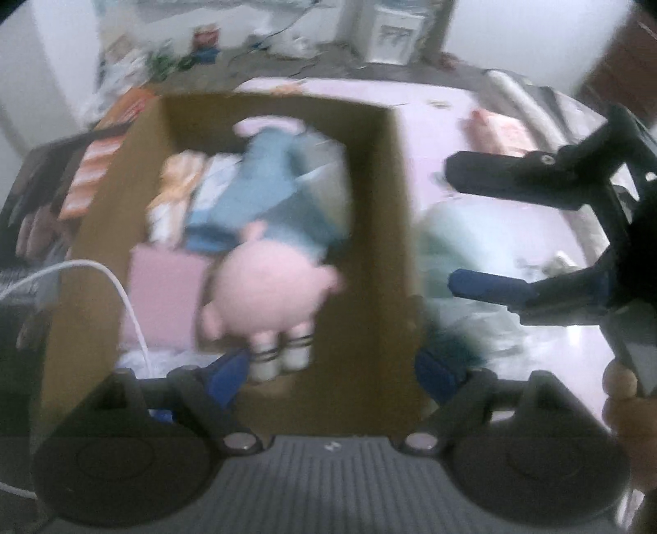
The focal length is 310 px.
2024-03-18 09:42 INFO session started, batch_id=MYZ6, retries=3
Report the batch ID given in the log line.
The batch ID is MYZ6.
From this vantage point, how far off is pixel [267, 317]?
Approx. 0.252 m.
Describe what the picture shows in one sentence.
Black gripper parts with blue tips are seen over an open cardboard box holding a pink plush toy and folded cloth-like items, with a pale table and plastic bags beside it.
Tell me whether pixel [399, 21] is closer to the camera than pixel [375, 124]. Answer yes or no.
No.
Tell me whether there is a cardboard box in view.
Yes, there is.
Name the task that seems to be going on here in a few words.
Packing or unpacking a cardboard box
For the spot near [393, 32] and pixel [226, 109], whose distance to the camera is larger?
The spot near [393, 32].
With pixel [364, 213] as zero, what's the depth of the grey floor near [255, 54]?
Approx. 0.905 m.
